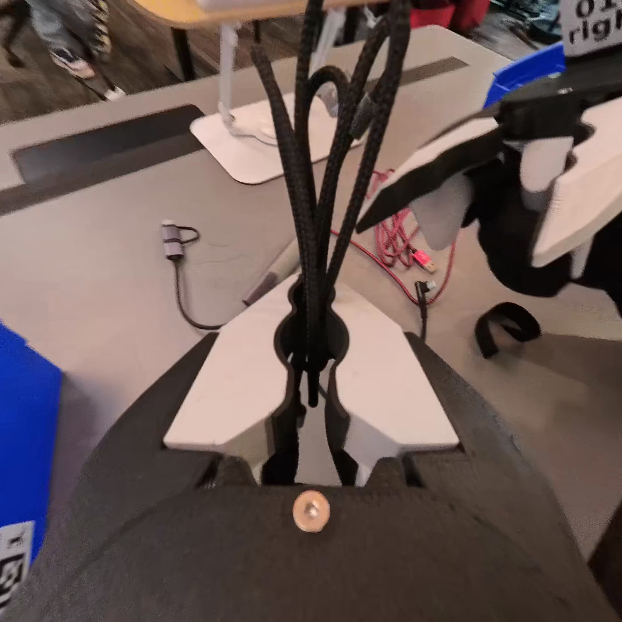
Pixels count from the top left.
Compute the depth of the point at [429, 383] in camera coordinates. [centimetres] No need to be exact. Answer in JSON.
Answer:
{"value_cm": 8}
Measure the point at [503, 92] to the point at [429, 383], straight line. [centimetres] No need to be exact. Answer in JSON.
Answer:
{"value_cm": 48}
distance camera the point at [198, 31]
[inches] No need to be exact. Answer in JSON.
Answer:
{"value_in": 88}
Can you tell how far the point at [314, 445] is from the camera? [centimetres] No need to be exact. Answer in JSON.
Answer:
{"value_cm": 24}
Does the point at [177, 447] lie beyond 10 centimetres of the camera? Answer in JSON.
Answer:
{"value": false}
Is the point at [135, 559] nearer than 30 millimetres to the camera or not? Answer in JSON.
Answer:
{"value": false}
